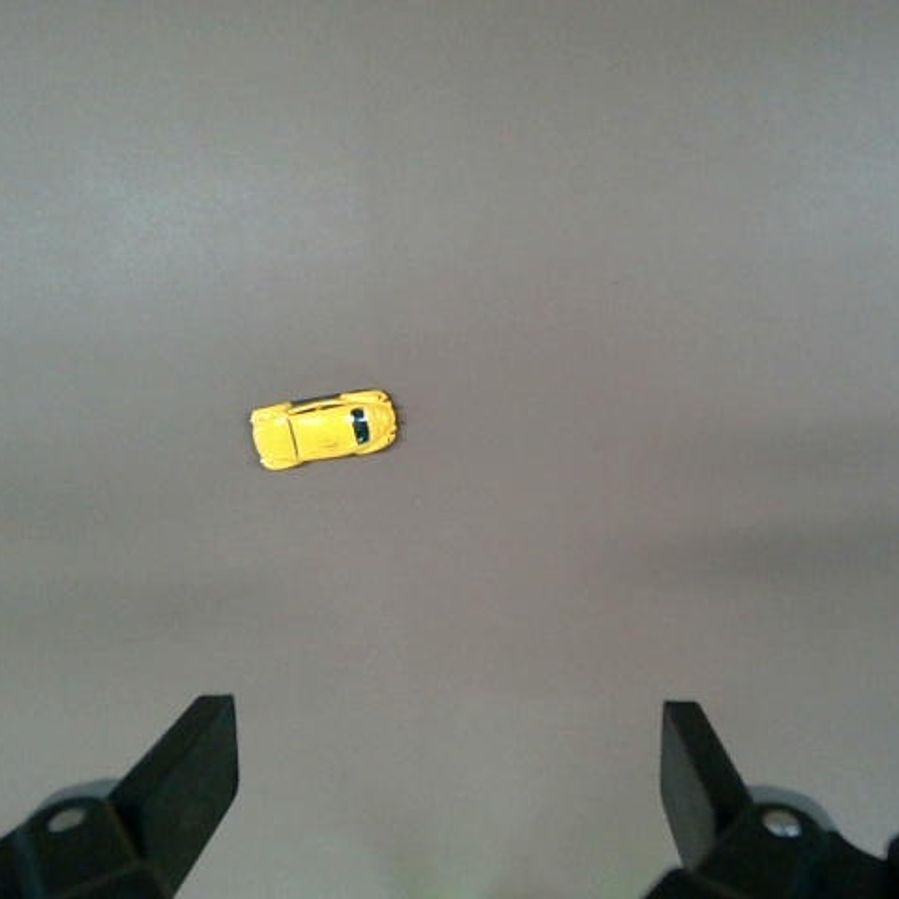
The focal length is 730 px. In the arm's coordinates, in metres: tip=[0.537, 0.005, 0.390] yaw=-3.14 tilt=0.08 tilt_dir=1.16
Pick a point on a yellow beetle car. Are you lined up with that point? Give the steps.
Yellow beetle car: pixel (354, 422)
Spot straight below the gripper: (499, 434)
Error right in the image ≈ -0.102 m
Error up in the image ≈ 0.015 m
Image right, in the arm's axes = (cos(yaw), sin(yaw)) = (cos(-3.14), sin(-3.14)) = (-1.000, -0.002)
Image up, in the arm's axes = (-sin(yaw), cos(yaw)) = (0.002, -1.000)
Move = error right × image right + error up × image up = -0.102 × (-1.000, -0.002) + 0.015 × (0.002, -1.000) = (0.102, -0.015) m
Goal = tip + move = (0.537, 0.005) + (0.102, -0.015) = (0.639, -0.010) m
Distance to move = √(0.102² + (-0.015)²) = 0.103 m
Lined up (within 0.02 m)? 0.103 ≥ 0.02, so no
